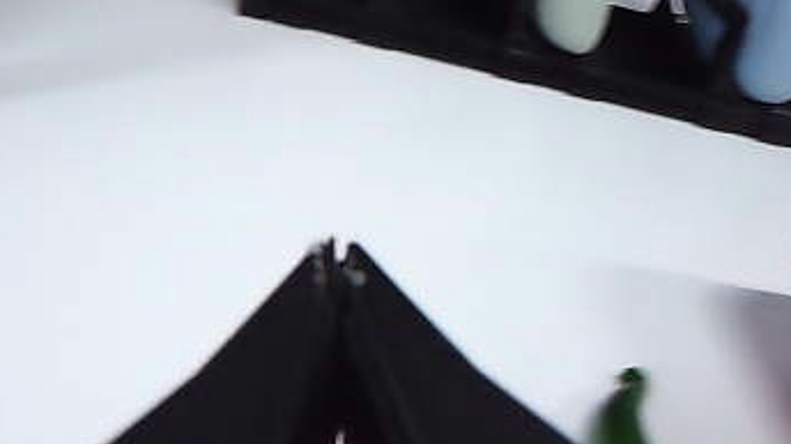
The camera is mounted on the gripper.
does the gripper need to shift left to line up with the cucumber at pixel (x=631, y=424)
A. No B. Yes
A. No
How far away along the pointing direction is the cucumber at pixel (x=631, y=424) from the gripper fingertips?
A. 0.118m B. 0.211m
B. 0.211m
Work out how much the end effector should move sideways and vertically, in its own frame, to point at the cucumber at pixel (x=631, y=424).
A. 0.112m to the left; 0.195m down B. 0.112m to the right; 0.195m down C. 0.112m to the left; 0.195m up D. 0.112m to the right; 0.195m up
B. 0.112m to the right; 0.195m down
